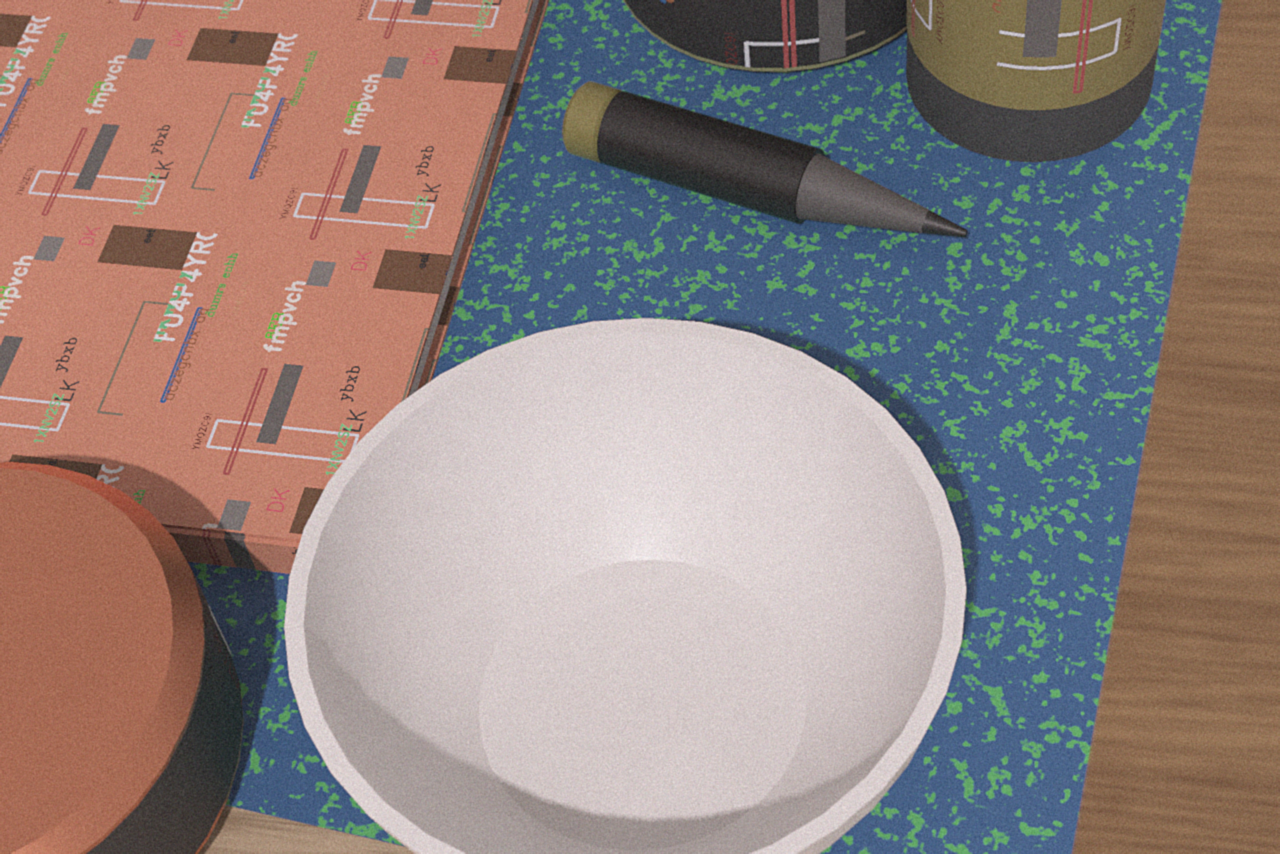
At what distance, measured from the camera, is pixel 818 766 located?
0.344 m

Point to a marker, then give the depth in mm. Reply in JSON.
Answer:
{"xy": [733, 163], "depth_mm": 418}

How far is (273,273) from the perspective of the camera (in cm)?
41.5

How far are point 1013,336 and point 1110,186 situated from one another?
4.4 cm

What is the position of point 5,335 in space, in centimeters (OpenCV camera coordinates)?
(-12.4, -1.8, 41.2)

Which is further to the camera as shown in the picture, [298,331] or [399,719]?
[298,331]

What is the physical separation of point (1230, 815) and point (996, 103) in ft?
2.299

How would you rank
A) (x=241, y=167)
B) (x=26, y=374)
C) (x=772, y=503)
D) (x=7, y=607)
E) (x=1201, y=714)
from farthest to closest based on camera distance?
(x=1201, y=714)
(x=241, y=167)
(x=26, y=374)
(x=772, y=503)
(x=7, y=607)

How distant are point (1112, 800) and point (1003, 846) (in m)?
0.733

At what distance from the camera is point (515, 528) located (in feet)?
1.220

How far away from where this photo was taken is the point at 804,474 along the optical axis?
36.2 cm

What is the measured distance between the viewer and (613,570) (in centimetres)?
37.5

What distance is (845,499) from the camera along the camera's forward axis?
357 mm

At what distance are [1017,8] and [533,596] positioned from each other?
0.143 meters

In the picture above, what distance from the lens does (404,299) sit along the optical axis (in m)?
0.409

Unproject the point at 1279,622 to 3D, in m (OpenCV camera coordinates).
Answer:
(0.331, 0.101, 1.095)

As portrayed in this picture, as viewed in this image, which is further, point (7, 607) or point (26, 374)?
point (26, 374)

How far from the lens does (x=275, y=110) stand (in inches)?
17.42
